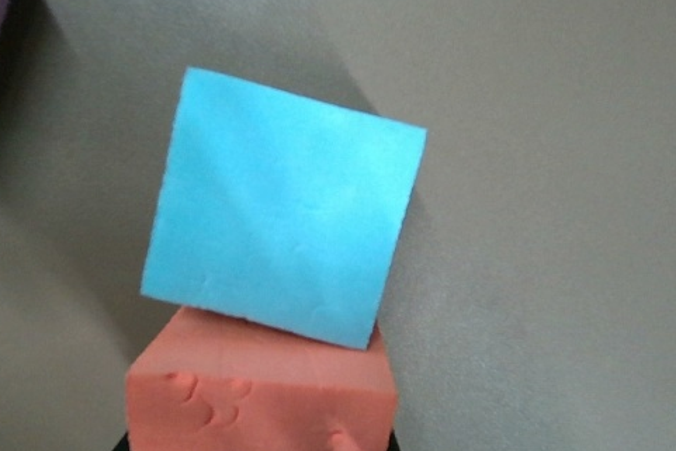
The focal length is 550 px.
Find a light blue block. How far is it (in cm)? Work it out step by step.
Location: (286, 193)
Endpoints: (163, 179), (396, 238)
Size in pixels = sqrt((396 - 163)**2 + (238 - 179)**2) = 240 px
True size ~ 6.0 cm
Depth = focal length * true size / size in pixels = 550 * 6.0 / 240 = 13.8 cm
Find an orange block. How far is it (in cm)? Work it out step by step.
Location: (260, 425)
Endpoints: (131, 443), (387, 443)
Size in pixels = 387 - 131 = 256 px
True size ~ 5.9 cm
Depth = focal length * true size / size in pixels = 550 * 5.9 / 256 = 12.7 cm
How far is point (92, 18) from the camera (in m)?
0.185
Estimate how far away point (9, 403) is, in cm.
21.0
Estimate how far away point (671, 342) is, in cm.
20.2
